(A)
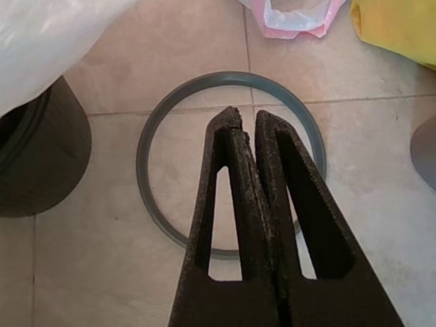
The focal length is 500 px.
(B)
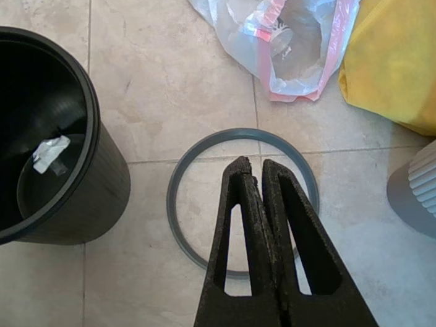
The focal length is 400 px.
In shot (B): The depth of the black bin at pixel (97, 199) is 50.7 cm.
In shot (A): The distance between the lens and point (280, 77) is 69.5 cm.
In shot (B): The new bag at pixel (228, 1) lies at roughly 67.8 cm from the camera.
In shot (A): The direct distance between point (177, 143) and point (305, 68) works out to 21.0 cm.
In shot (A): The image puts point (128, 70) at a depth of 69.0 cm.
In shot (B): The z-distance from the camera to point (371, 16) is 60.8 cm.
